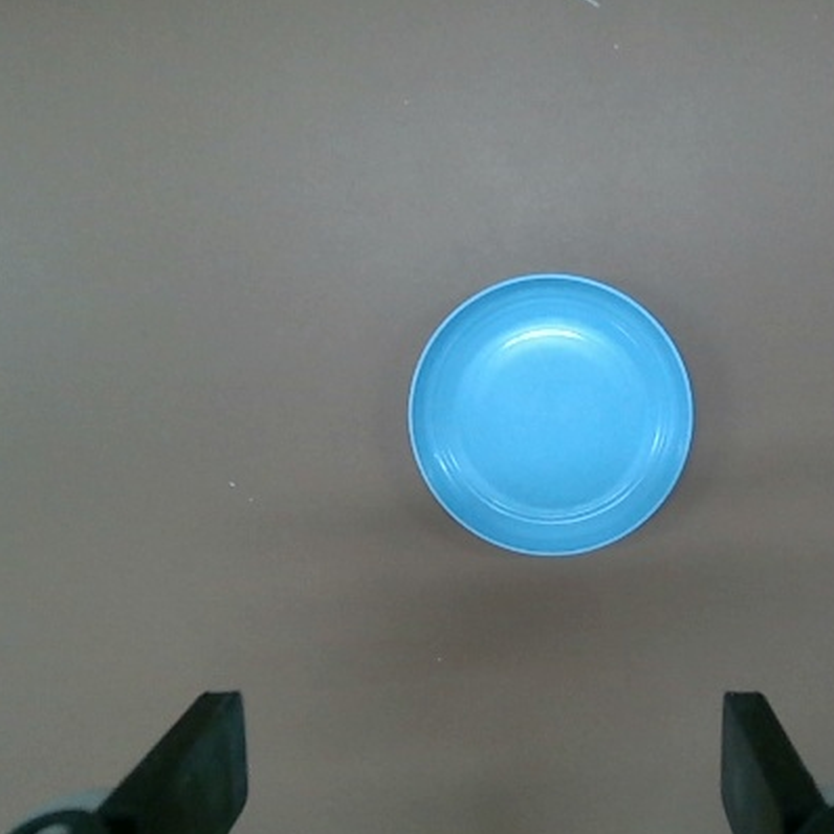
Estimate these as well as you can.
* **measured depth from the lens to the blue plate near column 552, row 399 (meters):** 0.577
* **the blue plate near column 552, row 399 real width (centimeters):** 19.7
